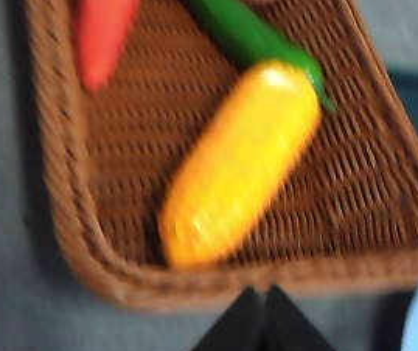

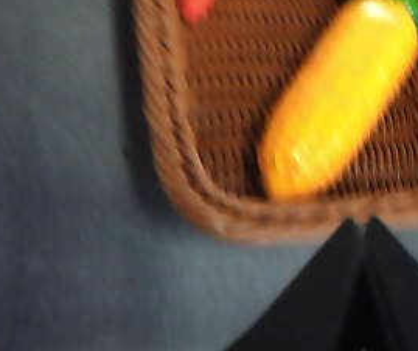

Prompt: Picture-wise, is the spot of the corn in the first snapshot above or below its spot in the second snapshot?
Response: Below.

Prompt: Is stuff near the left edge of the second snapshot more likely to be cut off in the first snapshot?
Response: Yes.

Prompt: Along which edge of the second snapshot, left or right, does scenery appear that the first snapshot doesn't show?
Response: Left.

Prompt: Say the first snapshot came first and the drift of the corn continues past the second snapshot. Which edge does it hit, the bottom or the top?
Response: The top.

